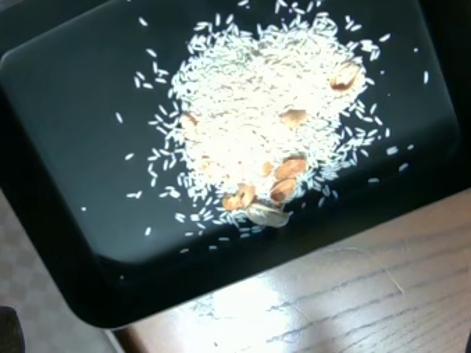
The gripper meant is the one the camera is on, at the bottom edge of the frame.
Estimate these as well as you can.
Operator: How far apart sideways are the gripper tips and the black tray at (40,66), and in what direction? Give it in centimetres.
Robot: left by 12.1 cm
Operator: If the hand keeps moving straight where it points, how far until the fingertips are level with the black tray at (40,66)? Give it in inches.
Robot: 8.0 in
